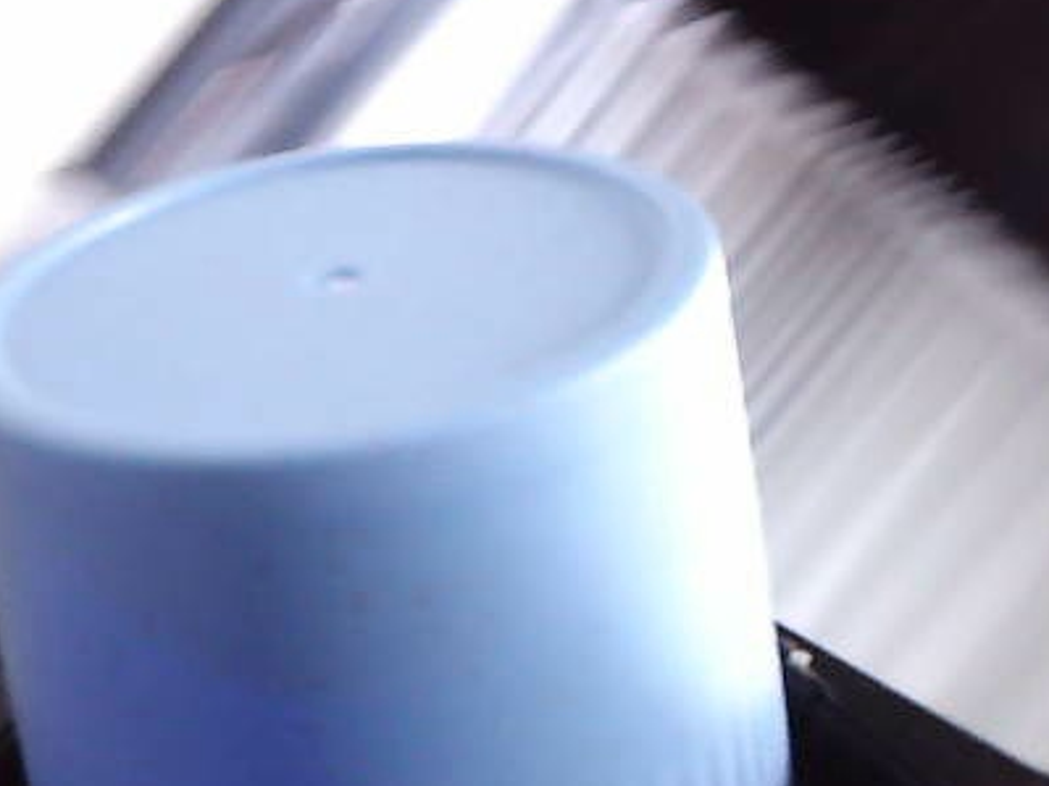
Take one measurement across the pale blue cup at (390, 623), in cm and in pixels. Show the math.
Real span ≈ 6.0 cm
Edge pixels: (9, 674), (762, 574)
Apparent span = √((762 - 9)² + (674 - 574)²) = 760 px
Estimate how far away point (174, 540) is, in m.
0.078
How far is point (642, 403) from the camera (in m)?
0.082
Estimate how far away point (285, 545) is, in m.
0.077
